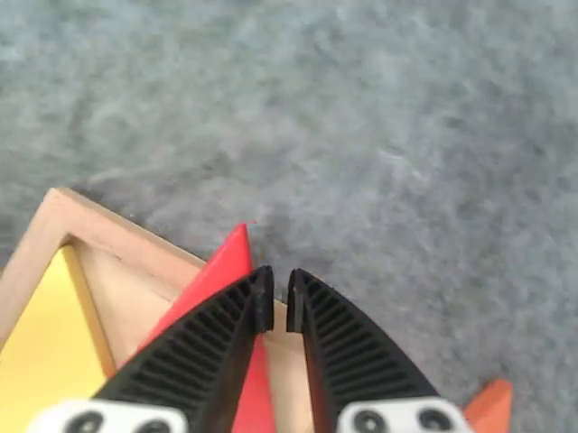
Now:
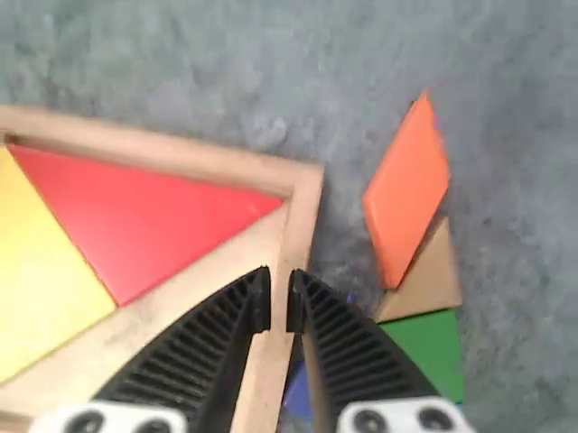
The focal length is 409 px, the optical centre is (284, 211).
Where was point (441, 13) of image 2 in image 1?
[559, 292]
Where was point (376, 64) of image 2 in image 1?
[476, 326]
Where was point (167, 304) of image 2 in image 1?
out of view
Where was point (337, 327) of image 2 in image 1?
on the gripper
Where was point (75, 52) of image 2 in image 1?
[170, 226]
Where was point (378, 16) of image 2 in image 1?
[498, 278]
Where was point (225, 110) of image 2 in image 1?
hidden
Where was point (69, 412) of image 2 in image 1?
on the gripper
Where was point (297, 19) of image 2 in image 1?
[416, 257]
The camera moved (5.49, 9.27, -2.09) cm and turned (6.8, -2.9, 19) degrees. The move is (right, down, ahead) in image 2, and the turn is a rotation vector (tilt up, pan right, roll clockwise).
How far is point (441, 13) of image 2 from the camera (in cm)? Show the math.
Same point in image 1: (559, 292)
Lens distortion: small
Corrected for the turn = (559, 292) rotated by (-6.8, 2.9, -19) degrees = (616, 243)
Shift in y = 243 - 13 = 230 px
Pixels from centre = 243 - 211 = 32 px
Depth = (focal length * move down - pixels from centre * move ahead) / shift = (409 * 9.27 - 32 * (-2.09)) / 230 = (3791.43 - (-66.88)) / 230 = 3858.31 / 230 = 16.8 cm
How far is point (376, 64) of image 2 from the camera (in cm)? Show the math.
Same point in image 1: (476, 326)
Lens distortion: small
Corrected for the turn = (476, 326) rotated by (-6.8, 2.9, -19) degrees = (546, 306)
Shift in y = 306 - 64 = 242 px
Pixels from centre = 306 - 211 = 95 px
Depth = (focal length * move down - pixels from centre * move ahead) / shift = (409 * 9.27 - 95 * (-2.09)) / 242 = (3791.43 - (-198.55)) / 242 = 3989.98 / 242 = 16.5 cm
